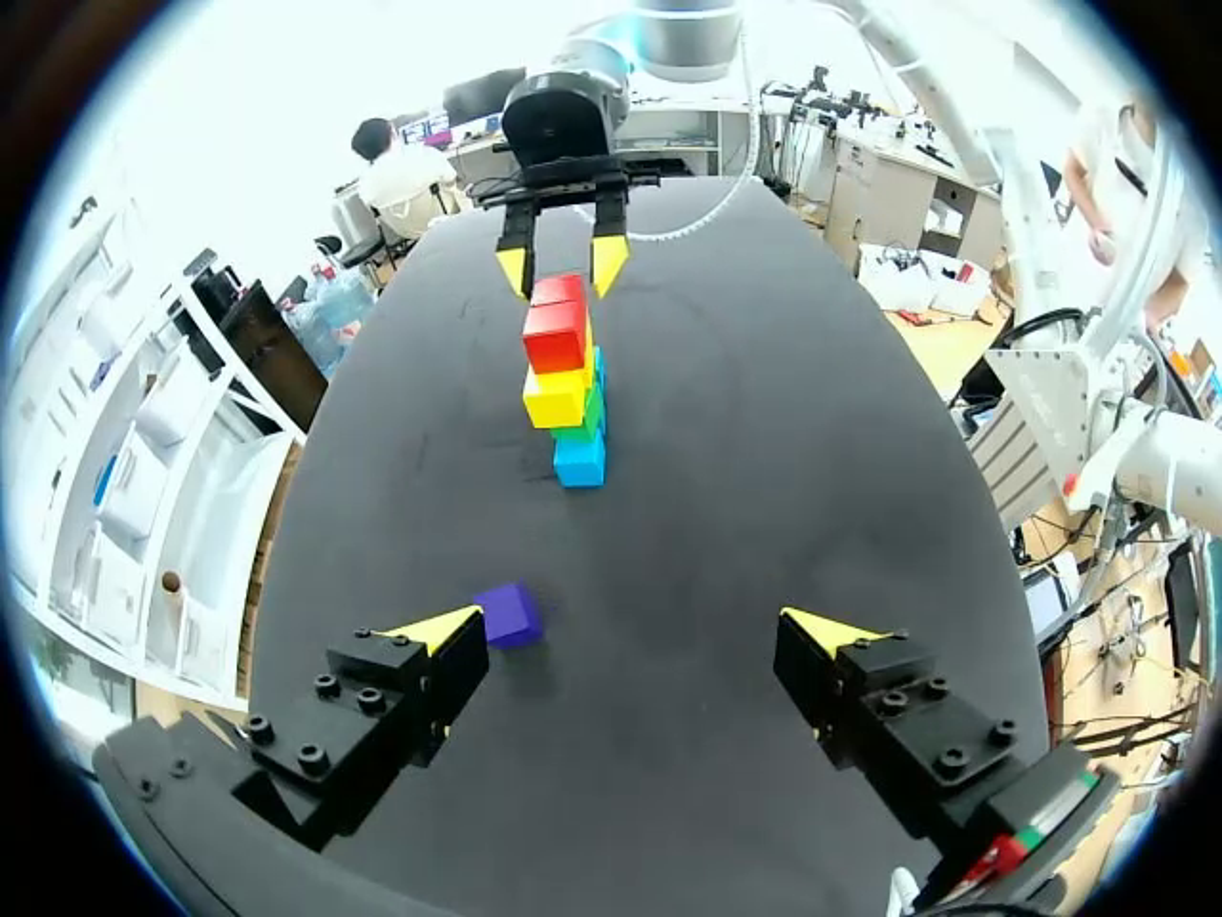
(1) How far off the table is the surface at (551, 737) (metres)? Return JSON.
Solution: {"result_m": 0.000}
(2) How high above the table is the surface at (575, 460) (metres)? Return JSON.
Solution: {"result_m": 0.030}
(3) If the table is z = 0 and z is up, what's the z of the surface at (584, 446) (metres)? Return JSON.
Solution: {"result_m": 0.032}
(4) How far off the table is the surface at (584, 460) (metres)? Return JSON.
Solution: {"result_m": 0.030}
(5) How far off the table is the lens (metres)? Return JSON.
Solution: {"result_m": 0.249}
